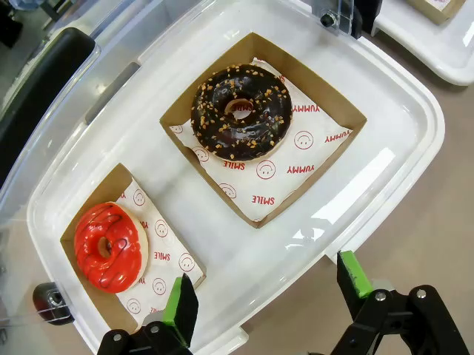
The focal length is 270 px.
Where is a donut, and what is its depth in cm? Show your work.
Pixel: (235, 140)
Endpoints: (191, 112), (291, 112)
Size in pixels = 291 − 191 = 100 px
Physical size ≈ 8.9 cm
Depth = focal length × physical size ÷ size in pixels = 270 × 8.9 ÷ 100 = 24.0 cm
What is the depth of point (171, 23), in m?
0.279
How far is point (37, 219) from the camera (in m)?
0.298
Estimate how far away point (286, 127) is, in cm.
22.5
